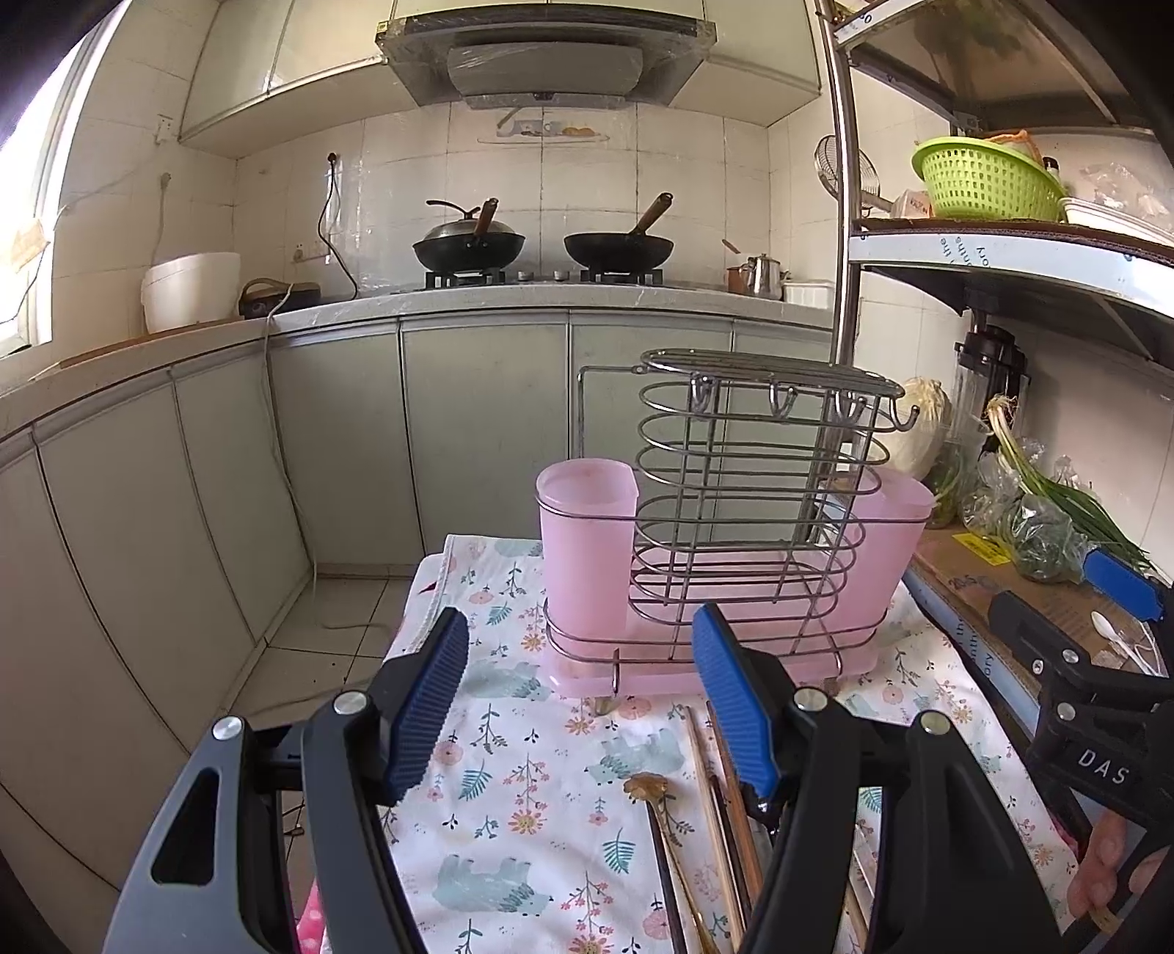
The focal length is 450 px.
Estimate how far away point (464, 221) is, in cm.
103.2
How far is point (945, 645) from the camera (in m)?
0.31
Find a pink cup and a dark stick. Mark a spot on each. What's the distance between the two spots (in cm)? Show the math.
Pink cup: pixel (585, 555), depth ≈ 26.2 cm
Dark stick: pixel (658, 842), depth ≈ 20.6 cm
Offset in the image plane ≈ 17.4 cm
Depth offset = 26.2 − 20.6 = 5.6 cm
Straight-line distance = √(offset in the image plane² + depth offset²) = √(17.4² + 5.6²) = 18.3 cm
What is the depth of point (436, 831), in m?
0.21
